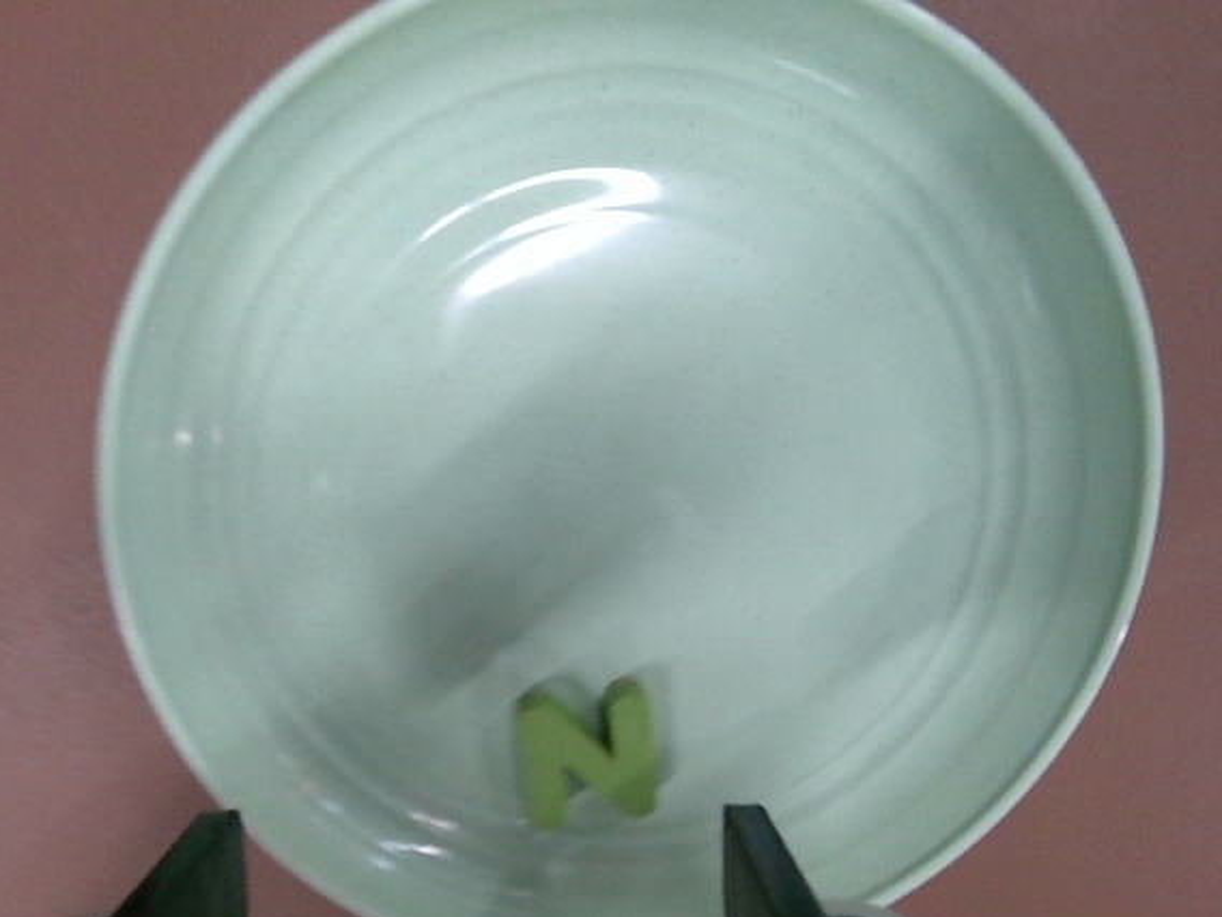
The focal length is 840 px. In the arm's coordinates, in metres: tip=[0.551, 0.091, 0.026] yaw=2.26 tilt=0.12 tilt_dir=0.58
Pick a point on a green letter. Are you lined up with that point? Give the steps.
Green letter: at (560, 748)
Where the gripper would land: (491, 757)
Offset right in the image ≈ 0.016 m
Offset up in the image ≈ 0.005 m
Image right, in the arm's axes = (cos(yaw), sin(yaw)) = (cos(2.26), sin(2.26)) = (-0.636, 0.772)
Image up, in the arm's axes = (-sin(yaw), cos(yaw)) = (-0.772, -0.636)
Move = offset right × image right + offset up × image up = 0.016 × (-0.636, 0.772) + 0.005 × (-0.772, -0.636) = (-0.014, 0.009) m
New position = tip + move = (0.551, 0.091) + (-0.014, 0.009) = (0.537, 0.100) m
Length of the move = √((-0.014)² + 0.009²) = 0.017 m
Lined up (within 0.02 m)? 0.017 < 0.02, so yes
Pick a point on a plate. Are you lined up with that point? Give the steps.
Plate: at (685, 349)
Where the gripper would land: (491, 757)
Offset right in the image ≈ 0.042 m
Offset up in the image ≈ 0.090 m
Image right, in the arm's axes = (cos(yaw), sin(yaw)) = (cos(2.26), sin(2.26)) = (-0.636, 0.772)
Image up, in the arm's axes = (-sin(yaw), cos(yaw)) = (-0.772, -0.636)
Move = offset right × image right + offset up × image up = 0.042 × (-0.636, 0.772) + 0.090 × (-0.772, -0.636) = (-0.096, -0.025) m
New position = tip + move = (0.551, 0.091) + (-0.096, -0.025) = (0.455, 0.066) m
Length of the move = √((-0.096)² + (-0.025)²) = 0.099 m
Lined up (within 0.02 m)? 0.099 ≥ 0.02, so no
